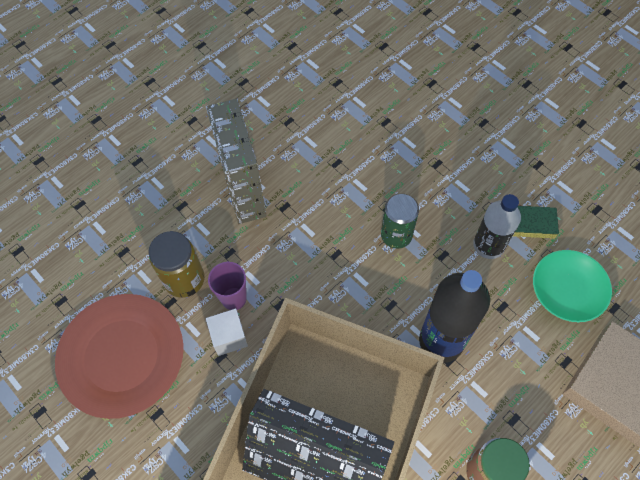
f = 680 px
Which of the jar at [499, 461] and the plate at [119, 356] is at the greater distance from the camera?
The plate.

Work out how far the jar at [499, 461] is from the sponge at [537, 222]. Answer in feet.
1.7ft.

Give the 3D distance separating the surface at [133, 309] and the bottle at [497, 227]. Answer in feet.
2.4ft.

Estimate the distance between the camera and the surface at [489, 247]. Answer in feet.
4.4ft.

